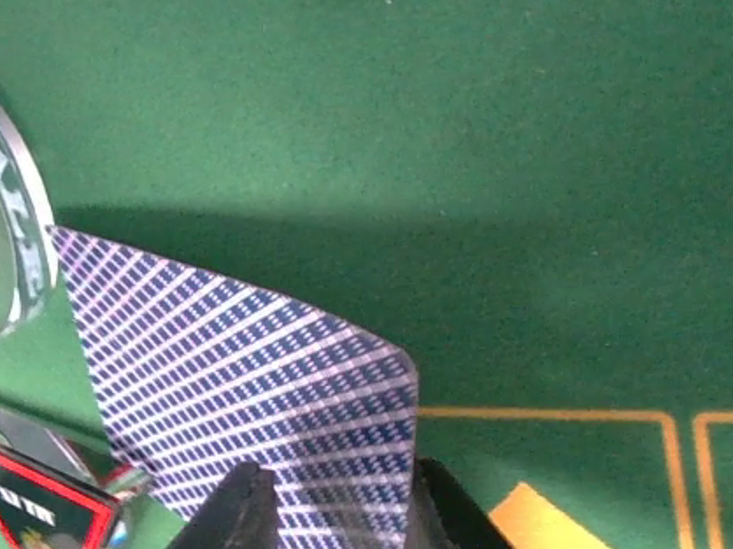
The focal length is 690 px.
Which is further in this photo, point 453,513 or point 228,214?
point 228,214

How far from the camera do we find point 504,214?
0.09 meters

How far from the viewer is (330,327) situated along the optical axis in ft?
0.33

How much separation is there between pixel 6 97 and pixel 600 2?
10.0 cm

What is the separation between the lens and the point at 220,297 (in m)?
0.11

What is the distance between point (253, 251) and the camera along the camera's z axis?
0.351 feet

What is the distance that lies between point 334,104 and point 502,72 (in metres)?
0.02

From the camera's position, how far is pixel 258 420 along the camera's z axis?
4.30 inches

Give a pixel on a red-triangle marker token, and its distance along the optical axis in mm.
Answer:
(34, 514), 151 mm

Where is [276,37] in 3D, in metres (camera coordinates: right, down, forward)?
(-0.012, -0.032, 0.091)

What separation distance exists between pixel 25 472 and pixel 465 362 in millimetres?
105

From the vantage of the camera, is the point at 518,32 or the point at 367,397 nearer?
the point at 518,32

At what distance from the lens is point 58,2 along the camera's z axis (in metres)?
0.10

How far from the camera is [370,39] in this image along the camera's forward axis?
0.09 m

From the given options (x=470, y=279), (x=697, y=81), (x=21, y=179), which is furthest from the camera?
(x=21, y=179)

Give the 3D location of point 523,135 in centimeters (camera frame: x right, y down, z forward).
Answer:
(1.8, -1.6, 8.2)

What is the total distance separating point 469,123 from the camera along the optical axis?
8.4cm

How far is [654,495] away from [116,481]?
10.2cm
